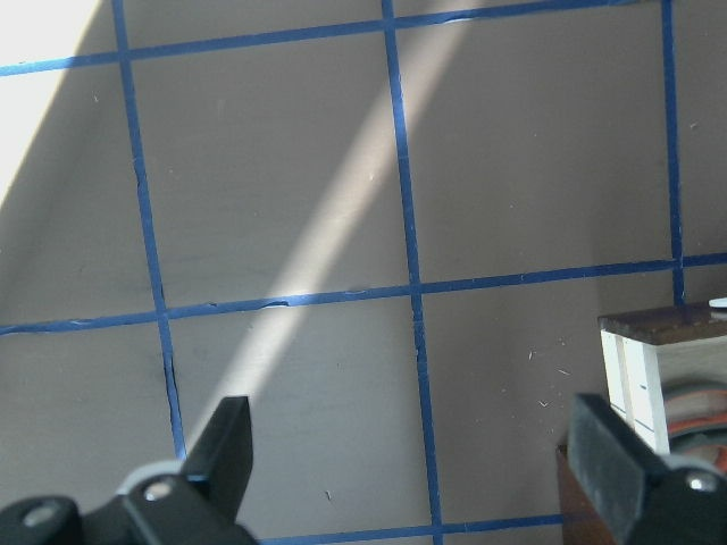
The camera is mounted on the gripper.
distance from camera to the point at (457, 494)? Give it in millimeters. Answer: 501 mm
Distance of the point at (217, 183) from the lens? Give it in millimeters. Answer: 475 mm
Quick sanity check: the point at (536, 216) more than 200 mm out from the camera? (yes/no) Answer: Yes
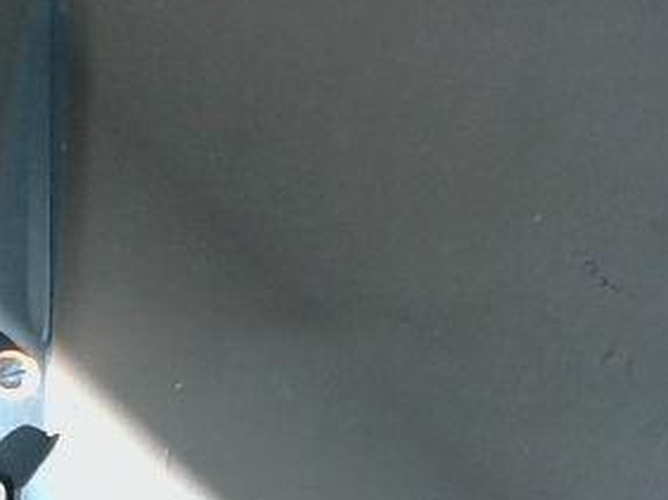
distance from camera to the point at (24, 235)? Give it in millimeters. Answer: 218 mm
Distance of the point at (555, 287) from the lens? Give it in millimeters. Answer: 232 mm
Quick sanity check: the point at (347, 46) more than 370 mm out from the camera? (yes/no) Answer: No
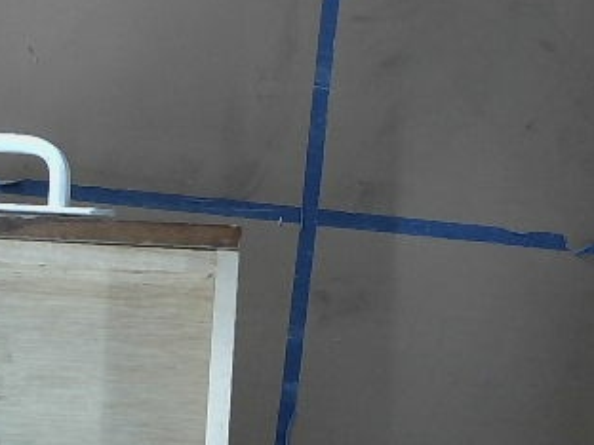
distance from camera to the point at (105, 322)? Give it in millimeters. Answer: 403 mm
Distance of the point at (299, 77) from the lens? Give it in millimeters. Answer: 520 mm
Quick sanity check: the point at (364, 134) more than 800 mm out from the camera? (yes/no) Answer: No
